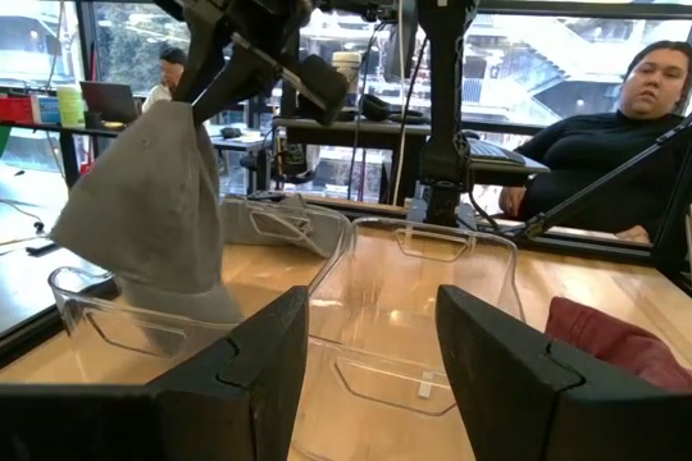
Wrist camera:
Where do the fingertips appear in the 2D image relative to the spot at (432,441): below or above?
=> above
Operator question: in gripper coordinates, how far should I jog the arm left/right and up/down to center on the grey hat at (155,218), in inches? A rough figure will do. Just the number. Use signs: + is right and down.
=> [-5, 1]
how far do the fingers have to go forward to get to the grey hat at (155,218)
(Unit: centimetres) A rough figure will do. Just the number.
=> 15
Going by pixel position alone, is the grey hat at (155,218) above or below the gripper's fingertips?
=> above
